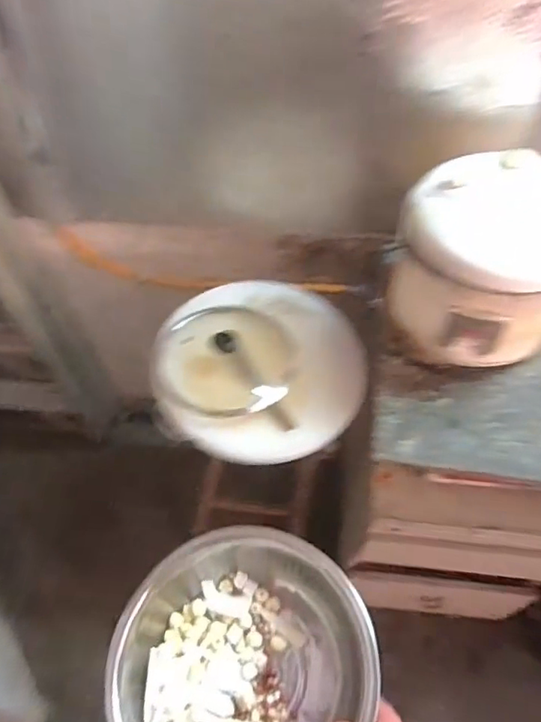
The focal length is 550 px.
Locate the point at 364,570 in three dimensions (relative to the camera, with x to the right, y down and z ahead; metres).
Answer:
(0.211, 0.472, 1.229)

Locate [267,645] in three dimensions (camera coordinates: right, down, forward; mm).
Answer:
(-3, 287, 546)

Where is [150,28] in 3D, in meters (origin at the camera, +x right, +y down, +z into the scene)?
(-0.208, -0.572, 0.951)

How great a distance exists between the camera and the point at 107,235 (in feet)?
4.091

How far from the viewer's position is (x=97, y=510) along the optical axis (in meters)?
1.631

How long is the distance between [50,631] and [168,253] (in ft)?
3.673

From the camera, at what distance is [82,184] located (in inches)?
44.48

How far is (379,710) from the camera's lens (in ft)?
1.472

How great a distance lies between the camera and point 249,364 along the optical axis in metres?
0.964

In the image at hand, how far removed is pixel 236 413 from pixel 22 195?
2.151 feet

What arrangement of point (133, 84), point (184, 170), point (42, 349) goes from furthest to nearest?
1. point (42, 349)
2. point (184, 170)
3. point (133, 84)

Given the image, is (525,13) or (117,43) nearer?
(525,13)

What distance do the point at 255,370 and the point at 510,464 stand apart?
434mm

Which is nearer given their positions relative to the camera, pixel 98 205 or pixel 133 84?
pixel 133 84

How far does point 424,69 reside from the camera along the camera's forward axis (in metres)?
0.921

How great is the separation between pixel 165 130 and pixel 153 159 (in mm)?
66

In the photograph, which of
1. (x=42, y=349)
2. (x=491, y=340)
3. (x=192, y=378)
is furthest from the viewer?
(x=42, y=349)

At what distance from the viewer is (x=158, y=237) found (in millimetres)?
1257

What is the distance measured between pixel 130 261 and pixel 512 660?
137.4 cm

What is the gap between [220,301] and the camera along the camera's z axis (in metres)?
1.073

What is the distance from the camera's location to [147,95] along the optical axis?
1.041m

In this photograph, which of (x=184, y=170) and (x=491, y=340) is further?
(x=184, y=170)

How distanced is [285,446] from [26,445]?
107.1 centimetres
